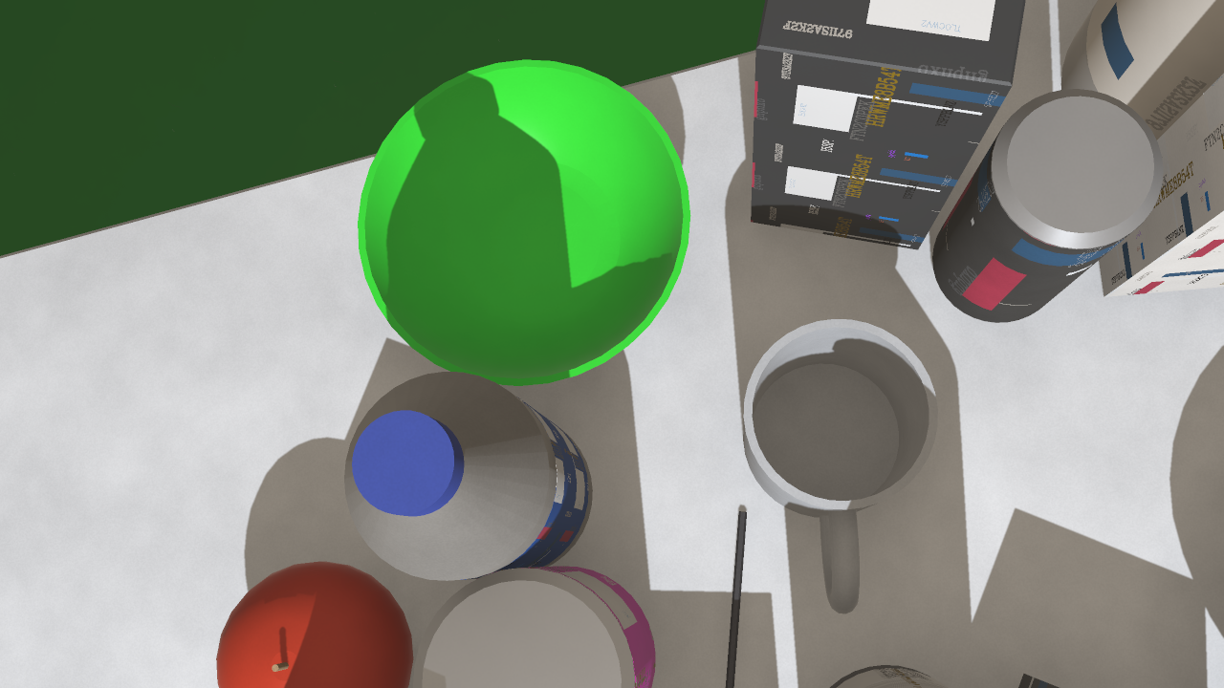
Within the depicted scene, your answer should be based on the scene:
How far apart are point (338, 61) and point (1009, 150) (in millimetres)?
1178

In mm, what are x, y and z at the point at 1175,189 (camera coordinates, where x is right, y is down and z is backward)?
(193, -53, -428)

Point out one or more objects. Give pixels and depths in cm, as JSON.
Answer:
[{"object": "bowl", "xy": [524, 222], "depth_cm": 54.5}, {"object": "can", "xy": [1047, 204], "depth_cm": 39.3}]

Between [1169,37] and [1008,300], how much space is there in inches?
4.27

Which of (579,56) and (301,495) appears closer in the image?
(301,495)

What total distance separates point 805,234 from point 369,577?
0.756ft

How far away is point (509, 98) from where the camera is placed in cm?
53.2

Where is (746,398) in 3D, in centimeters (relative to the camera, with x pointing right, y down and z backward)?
(4.7, 1.9, -43.9)

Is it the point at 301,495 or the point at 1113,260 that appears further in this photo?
the point at 301,495

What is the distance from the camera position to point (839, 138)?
0.414m

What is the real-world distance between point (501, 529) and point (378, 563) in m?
0.154

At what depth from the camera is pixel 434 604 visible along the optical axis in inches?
20.68

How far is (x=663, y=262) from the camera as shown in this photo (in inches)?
20.16

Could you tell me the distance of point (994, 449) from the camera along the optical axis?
0.513 m

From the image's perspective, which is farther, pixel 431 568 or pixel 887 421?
pixel 887 421

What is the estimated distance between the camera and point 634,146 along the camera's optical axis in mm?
525

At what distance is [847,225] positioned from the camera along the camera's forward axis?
0.515m

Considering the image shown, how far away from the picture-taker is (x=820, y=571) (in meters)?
0.512
